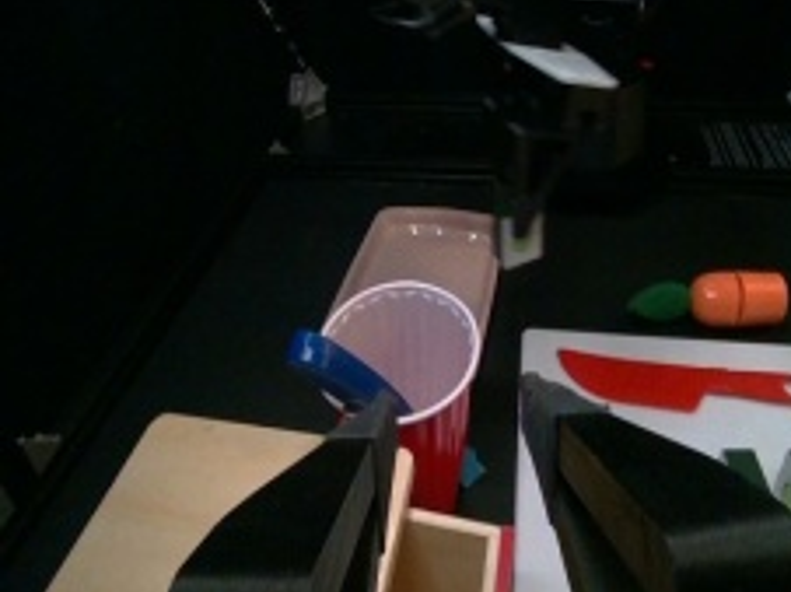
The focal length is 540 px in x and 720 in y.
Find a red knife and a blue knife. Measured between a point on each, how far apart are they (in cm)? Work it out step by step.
Red knife: at (684, 383), depth ≈ 42.3 cm
Blue knife: at (341, 373), depth ≈ 24.4 cm
Gap in the image plane ≈ 23.4 cm
Depth gap = 42.3 - 24.4 = 17.9 cm
Straight-line distance = √(gap in the image plane² + depth gap²) = √(23.4² + 17.9²) = 29.5 cm
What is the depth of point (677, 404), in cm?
40.9
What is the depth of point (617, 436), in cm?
10.3
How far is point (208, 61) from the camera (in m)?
0.577
